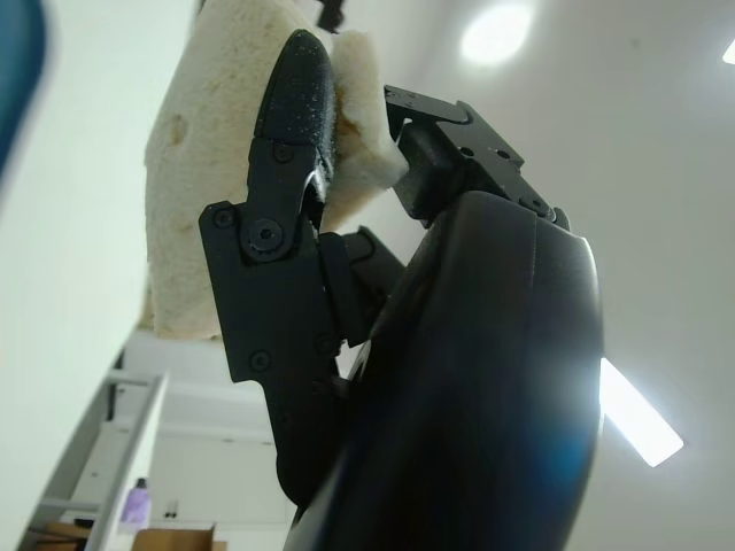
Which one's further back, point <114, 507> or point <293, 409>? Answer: Point <114, 507>
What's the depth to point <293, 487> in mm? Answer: ~66mm
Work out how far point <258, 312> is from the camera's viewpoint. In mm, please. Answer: ~70mm
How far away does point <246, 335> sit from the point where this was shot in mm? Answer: ~69mm
